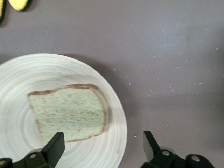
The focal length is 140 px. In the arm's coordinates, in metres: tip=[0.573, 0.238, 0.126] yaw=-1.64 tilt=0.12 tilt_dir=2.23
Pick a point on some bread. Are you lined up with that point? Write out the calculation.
Bread: pixel (70, 112)
Where the gripper would land: (110, 106)
Error right in the picture ~ -0.069 m
Error up in the picture ~ -0.002 m
Picture right, in the arm's axes = (cos(yaw), sin(yaw)) = (cos(-1.64), sin(-1.64)) = (-0.069, -0.998)
Picture up, in the arm's axes = (-sin(yaw), cos(yaw)) = (0.998, -0.069)
Move = error right * picture right + error up * picture up = -0.069 * (-0.069, -0.998) + (-0.002) * (0.998, -0.069) = (0.003, 0.069) m
New position = tip + move = (0.573, 0.238) + (0.003, 0.069) = (0.576, 0.307) m
Length of the move = sqrt(0.003**2 + 0.069**2) = 0.069 m
Lined up (within 0.02 m)? 0.069 >= 0.02, so no
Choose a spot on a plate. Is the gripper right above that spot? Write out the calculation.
Plate: pixel (42, 70)
Where the gripper would land: (110, 106)
Error right in the picture ~ -0.124 m
Error up in the picture ~ 0.071 m
Picture right, in the arm's axes = (cos(yaw), sin(yaw)) = (cos(-1.64), sin(-1.64)) = (-0.069, -0.998)
Picture up, in the arm's axes = (-sin(yaw), cos(yaw)) = (0.998, -0.069)
Move = error right * picture right + error up * picture up = -0.124 * (-0.069, -0.998) + 0.071 * (0.998, -0.069) = (0.079, 0.119) m
New position = tip + move = (0.573, 0.238) + (0.079, 0.119) = (0.652, 0.357) m
Length of the move = sqrt(0.079**2 + 0.119**2) = 0.143 m
Lined up (within 0.02 m)? 0.143 >= 0.02, so no
